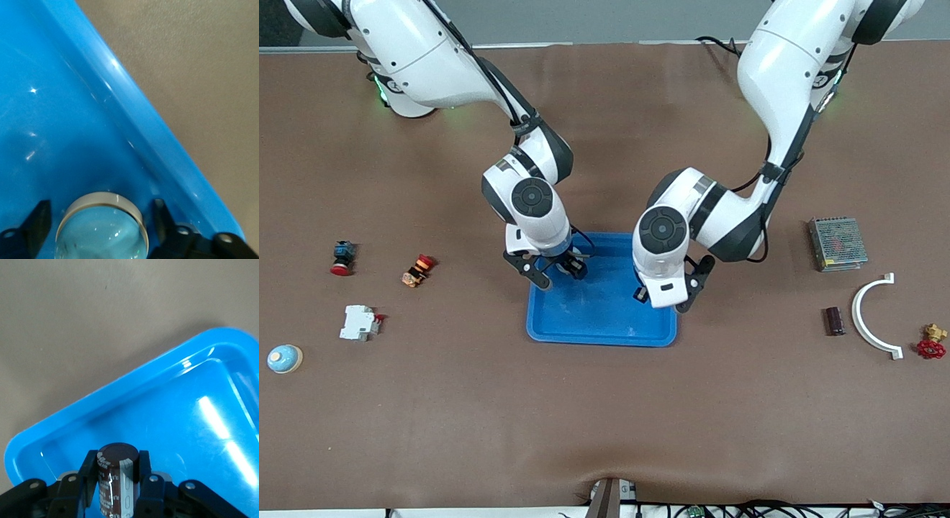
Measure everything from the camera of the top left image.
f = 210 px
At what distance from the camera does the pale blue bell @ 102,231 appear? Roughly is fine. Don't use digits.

five inches

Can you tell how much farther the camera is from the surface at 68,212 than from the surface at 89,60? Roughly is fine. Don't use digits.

one inch

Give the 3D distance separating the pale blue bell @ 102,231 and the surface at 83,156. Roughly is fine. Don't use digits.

two inches

